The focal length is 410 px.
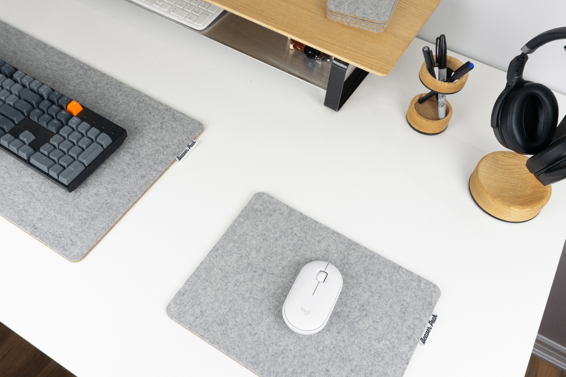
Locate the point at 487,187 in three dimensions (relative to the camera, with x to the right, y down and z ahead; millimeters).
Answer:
(289, -1, 578)

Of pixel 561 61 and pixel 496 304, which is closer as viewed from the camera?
pixel 496 304

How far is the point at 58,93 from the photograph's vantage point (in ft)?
2.07

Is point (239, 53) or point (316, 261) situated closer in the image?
point (316, 261)

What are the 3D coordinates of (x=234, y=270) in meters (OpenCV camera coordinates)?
(-0.06, 0.11, 0.53)

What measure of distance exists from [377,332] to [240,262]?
0.63 feet

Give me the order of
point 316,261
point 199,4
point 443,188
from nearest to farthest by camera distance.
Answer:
point 316,261 < point 443,188 < point 199,4

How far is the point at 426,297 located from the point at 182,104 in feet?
1.57

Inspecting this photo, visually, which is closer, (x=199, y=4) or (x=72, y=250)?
(x=72, y=250)

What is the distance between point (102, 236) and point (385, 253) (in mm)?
386

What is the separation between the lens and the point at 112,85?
70cm

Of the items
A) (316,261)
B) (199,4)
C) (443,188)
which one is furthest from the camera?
(199,4)

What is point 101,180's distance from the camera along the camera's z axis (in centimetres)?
60

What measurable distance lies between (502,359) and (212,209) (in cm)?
41

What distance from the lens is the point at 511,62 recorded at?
52cm

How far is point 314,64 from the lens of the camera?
2.32 feet

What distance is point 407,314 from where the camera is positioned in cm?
51

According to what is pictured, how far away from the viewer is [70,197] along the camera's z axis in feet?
1.91

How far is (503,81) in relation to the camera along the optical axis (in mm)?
739

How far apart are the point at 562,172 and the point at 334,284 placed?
11.7 inches

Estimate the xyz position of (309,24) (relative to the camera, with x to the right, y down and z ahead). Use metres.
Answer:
(0.04, -0.25, 0.61)

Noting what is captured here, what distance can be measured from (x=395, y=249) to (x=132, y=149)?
42 cm

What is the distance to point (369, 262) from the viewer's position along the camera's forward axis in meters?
0.54
